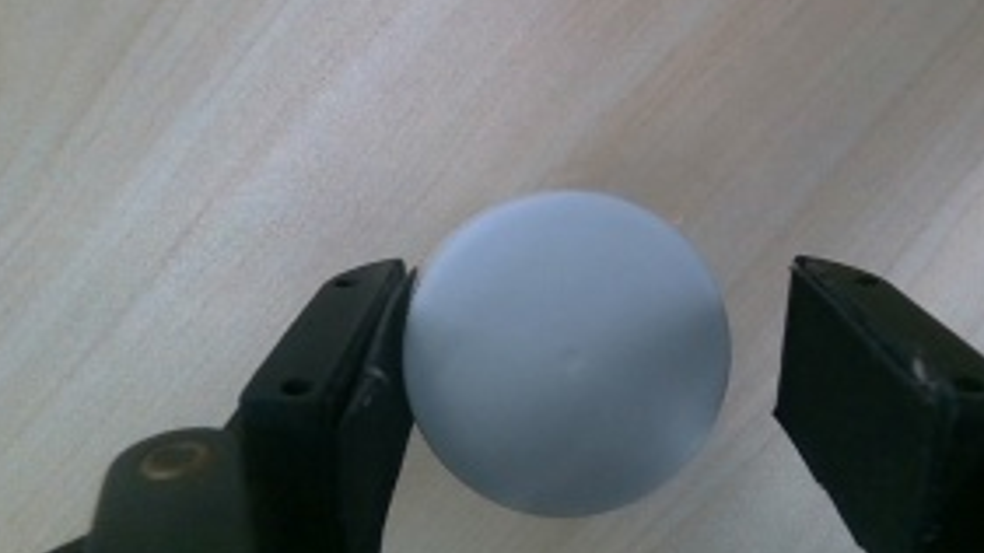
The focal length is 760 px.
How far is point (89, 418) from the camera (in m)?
0.140
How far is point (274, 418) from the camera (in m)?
0.070
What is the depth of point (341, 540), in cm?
7.2
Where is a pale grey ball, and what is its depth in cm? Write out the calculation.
Pixel: (569, 351)
Opposite edges: (404, 355), (730, 355)
Size in pixels = 730 - 404 = 326 px
Real size ≈ 4.0 cm
Distance = focal length · real size / size in pixels = 760 · 4.0 / 326 = 9.3 cm
